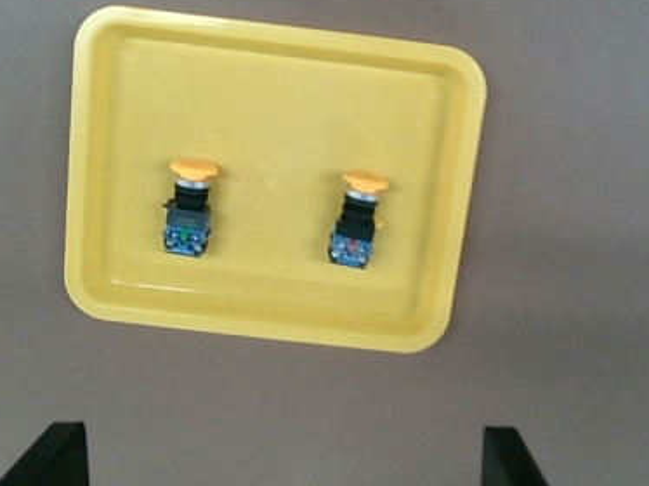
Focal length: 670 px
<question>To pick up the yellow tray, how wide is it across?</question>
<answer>33.3 cm</answer>
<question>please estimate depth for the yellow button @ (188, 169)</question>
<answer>55.4 cm</answer>
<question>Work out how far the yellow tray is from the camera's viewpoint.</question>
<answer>57.2 cm</answer>
